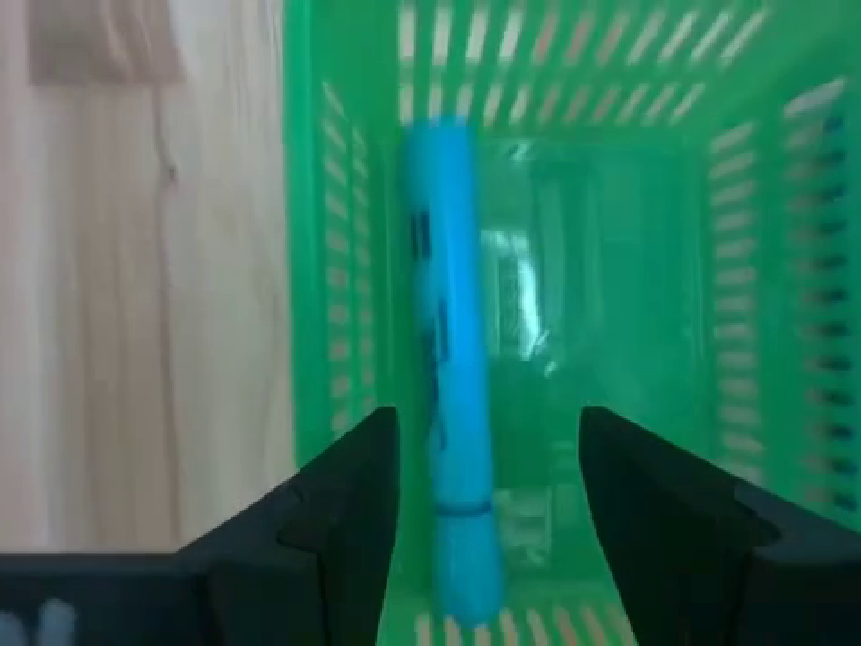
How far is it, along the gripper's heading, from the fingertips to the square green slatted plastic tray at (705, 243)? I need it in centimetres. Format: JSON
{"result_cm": 5.8}
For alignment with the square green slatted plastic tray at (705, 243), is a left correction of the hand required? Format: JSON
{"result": false}
